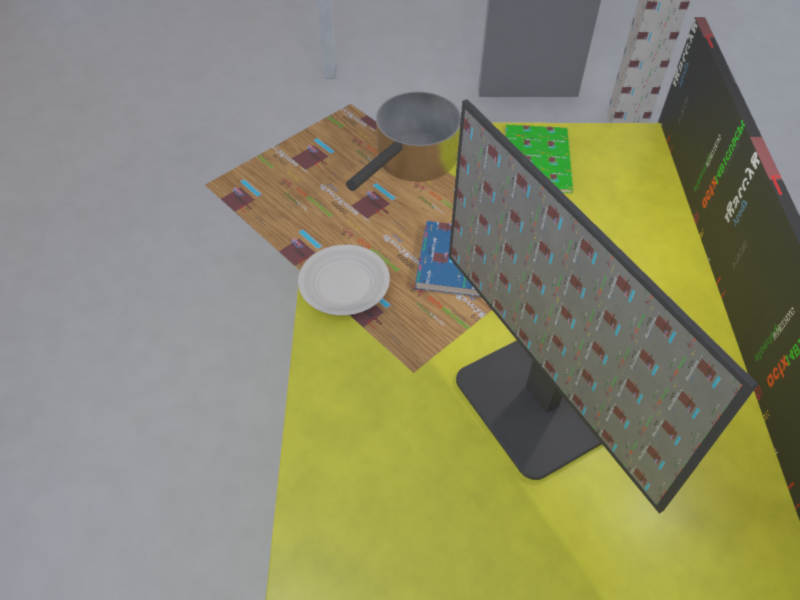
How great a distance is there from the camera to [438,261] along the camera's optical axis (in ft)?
4.326

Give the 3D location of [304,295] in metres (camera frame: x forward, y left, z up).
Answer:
(1.271, 0.166, 0.008)

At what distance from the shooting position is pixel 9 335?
2.003 metres

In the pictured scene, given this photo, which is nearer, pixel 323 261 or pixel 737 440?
pixel 737 440

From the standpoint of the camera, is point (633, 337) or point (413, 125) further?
point (413, 125)

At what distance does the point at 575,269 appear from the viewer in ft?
2.899

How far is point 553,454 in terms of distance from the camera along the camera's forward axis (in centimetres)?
109.7

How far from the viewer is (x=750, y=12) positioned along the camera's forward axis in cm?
302.8

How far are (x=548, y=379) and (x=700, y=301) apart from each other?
38.8 cm

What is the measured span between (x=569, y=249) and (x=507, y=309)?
0.230 metres

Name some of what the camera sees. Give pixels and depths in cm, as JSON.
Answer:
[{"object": "pot", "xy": [415, 128], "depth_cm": 156.9}, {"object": "plate", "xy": [343, 279], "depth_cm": 131.0}]

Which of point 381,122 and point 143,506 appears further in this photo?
point 143,506

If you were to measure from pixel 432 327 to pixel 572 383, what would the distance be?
1.028ft

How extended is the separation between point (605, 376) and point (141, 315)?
1.497 metres

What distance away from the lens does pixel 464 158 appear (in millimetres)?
1021

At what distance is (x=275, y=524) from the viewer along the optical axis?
103.8cm

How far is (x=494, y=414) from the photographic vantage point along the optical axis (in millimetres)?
1138

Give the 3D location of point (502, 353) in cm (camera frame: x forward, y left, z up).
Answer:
(120.8, -16.9, -8.8)
